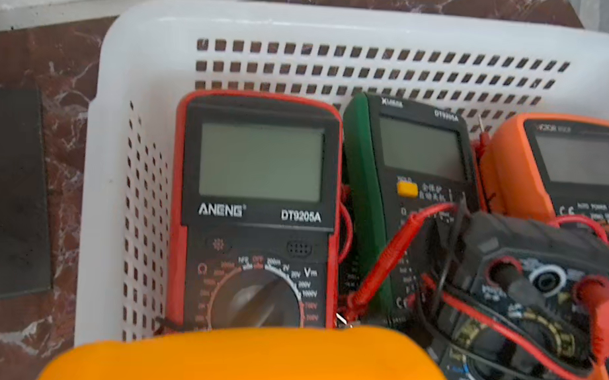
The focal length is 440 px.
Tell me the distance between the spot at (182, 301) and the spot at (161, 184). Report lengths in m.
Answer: About 0.095 m.
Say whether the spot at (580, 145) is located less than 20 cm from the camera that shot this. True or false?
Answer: false
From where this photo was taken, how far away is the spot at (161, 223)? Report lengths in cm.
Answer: Estimated at 26.2 cm.
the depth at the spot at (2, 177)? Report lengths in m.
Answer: About 0.281 m from the camera.
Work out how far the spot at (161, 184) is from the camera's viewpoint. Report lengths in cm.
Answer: 27.6 cm.
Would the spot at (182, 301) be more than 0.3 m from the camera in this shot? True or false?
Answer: false
